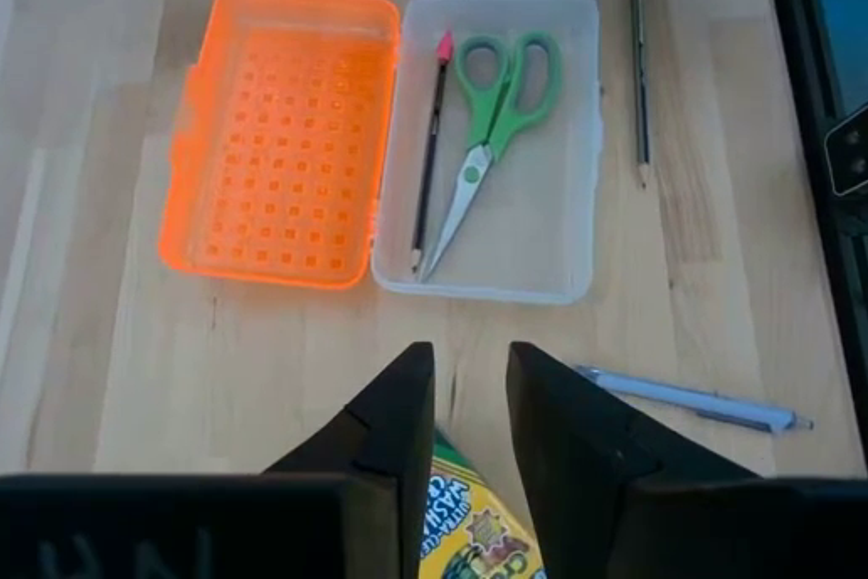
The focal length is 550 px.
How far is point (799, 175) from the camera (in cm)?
35.3
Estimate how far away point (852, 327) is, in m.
0.323
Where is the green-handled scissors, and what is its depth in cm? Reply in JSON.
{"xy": [490, 115], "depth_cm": 37.9}
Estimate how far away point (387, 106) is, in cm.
39.3
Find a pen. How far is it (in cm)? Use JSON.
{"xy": [692, 399], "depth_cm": 31.6}
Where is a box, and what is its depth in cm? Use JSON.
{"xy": [468, 515], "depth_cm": 29.3}
